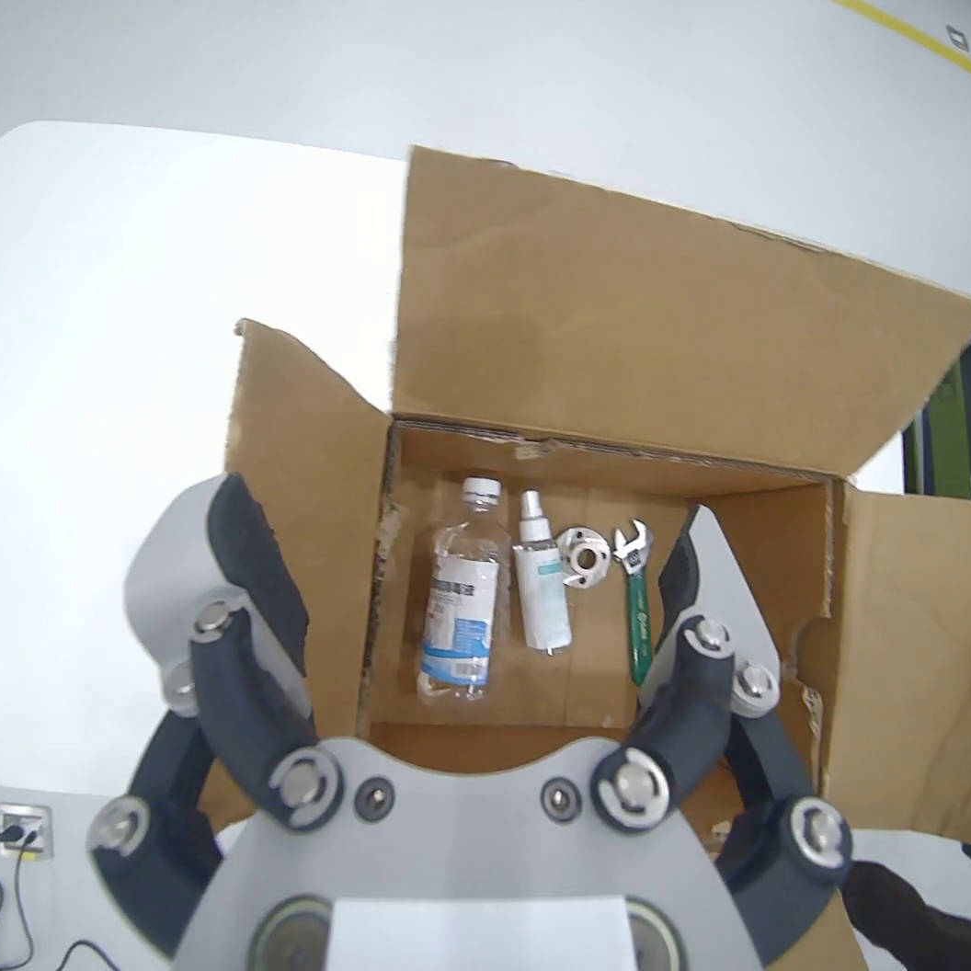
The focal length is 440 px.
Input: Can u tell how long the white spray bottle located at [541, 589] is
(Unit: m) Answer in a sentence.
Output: Measured end to end, the white spray bottle located at [541, 589] is approximately 0.139 m.
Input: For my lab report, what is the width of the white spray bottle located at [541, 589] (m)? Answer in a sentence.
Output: A grasp on the white spray bottle located at [541, 589] requires a jaw opening of about 0.041 m.
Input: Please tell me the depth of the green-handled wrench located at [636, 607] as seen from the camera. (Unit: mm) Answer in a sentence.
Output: The green-handled wrench located at [636, 607] has a depth from the camera of 409 mm.
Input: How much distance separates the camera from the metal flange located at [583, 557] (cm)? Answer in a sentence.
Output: Measured from the camera, the metal flange located at [583, 557] is 40.9 cm away.
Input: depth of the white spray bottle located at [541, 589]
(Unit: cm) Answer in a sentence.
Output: Looking through the camera, the white spray bottle located at [541, 589] is about 36.8 cm away.
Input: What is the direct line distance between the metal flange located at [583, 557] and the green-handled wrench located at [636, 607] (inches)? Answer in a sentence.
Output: The vector from the metal flange located at [583, 557] to the green-handled wrench located at [636, 607] has a length of 2.7 in.
